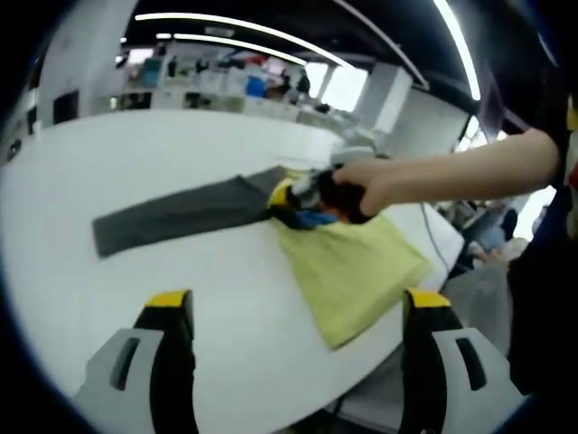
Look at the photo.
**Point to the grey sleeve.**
(181,217)

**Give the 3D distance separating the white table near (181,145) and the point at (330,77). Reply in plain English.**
Roughly 237.5 inches.

